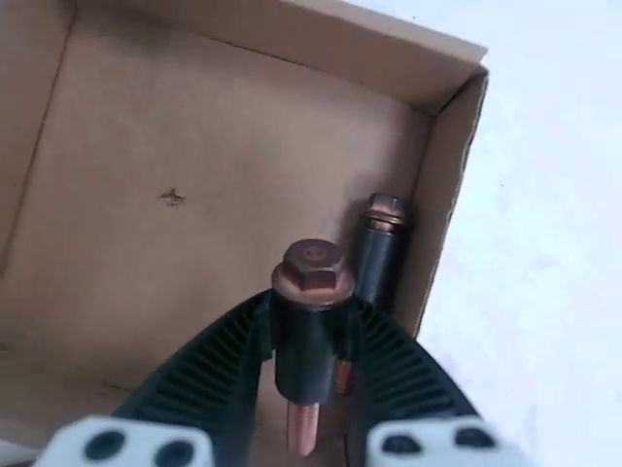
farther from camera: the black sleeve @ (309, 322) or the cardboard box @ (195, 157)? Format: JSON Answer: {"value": "cardboard box"}
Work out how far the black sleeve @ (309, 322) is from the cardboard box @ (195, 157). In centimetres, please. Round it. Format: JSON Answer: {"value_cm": 9}
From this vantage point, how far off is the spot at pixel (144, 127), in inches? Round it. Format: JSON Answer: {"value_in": 7}
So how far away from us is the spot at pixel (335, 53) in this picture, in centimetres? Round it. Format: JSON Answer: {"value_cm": 16}
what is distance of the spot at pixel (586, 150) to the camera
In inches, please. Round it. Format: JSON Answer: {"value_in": 7}
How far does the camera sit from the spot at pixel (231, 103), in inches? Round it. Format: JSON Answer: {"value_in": 7}
